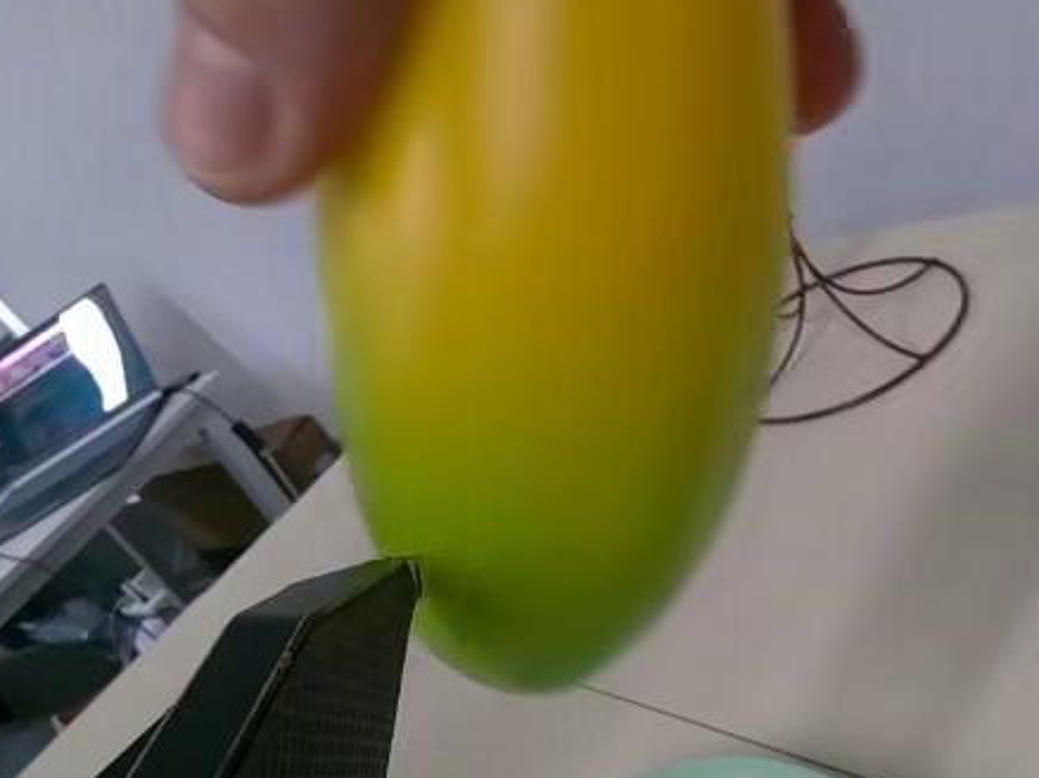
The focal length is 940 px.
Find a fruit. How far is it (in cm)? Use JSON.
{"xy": [558, 307], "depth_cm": 7.7}
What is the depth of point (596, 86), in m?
0.072
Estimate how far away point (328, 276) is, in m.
0.090
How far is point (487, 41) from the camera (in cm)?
7.3
